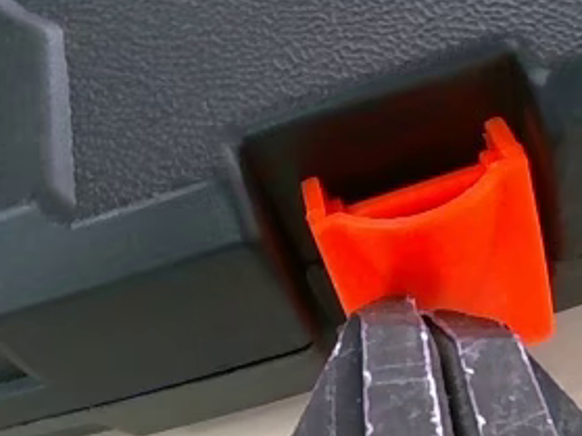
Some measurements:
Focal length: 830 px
The camera is separated from point (49, 270) by 100 mm.
Measured point to point, the orange latch @ (437, 226) and point (553, 69) are 22 mm apart.
From where the picture was taken, the orange latch @ (437, 226) is about 93 mm away.
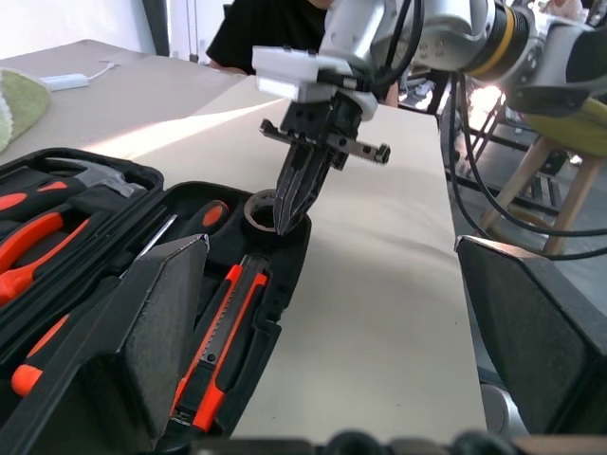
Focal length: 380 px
The camera is separated from point (254, 385) by 208 mm.
Measured point to point, point (317, 261) and point (407, 371) are 112 mm apart.
From where the picture was taken, point (384, 258) is about 330 mm away.
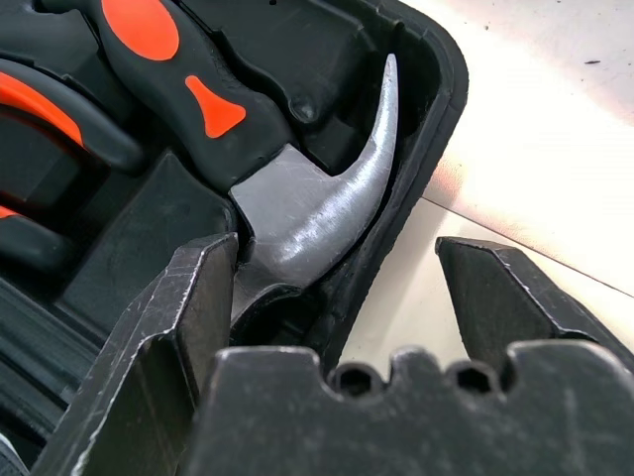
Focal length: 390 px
The camera is separated from the hammer @ (306, 209) by 110 mm.
Measured point to point, point (527, 126) and the hammer @ (306, 209) are 90 mm apart.
From where the picture was taken, point (348, 280) is about 100 mm away.
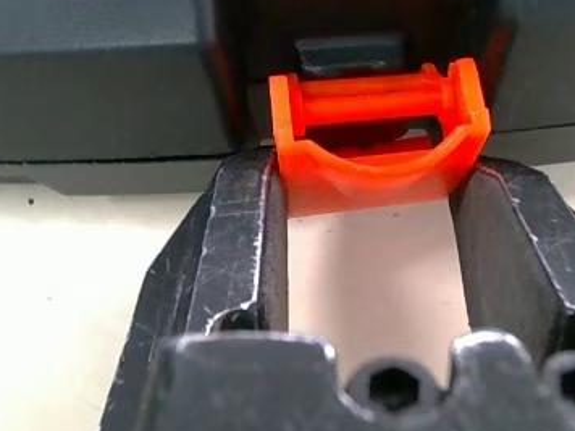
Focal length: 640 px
The camera is separated from the small orange latch @ (377, 136) by 97 mm.
Measured point to point, point (209, 154) and the small orange latch @ (377, 136) are 26 mm apart.
From where the picture was taken, point (186, 288) is about 68 mm away.
